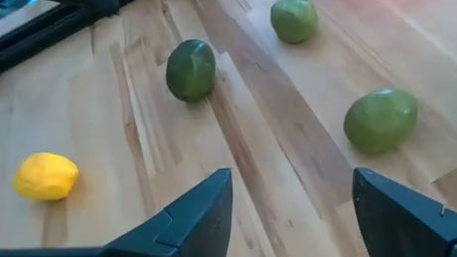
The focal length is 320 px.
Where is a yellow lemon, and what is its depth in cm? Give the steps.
Pixel: (47, 175)
Endpoints: (45, 153), (45, 199)
Apparent span = 199 - 153 = 46 px
True span: about 4.7 cm
Distance from the camera = focal length * true span / apparent span = 320 * 4.7 / 46 = 32.7 cm
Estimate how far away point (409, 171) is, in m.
0.26
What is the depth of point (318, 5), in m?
0.39
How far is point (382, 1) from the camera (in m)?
0.36
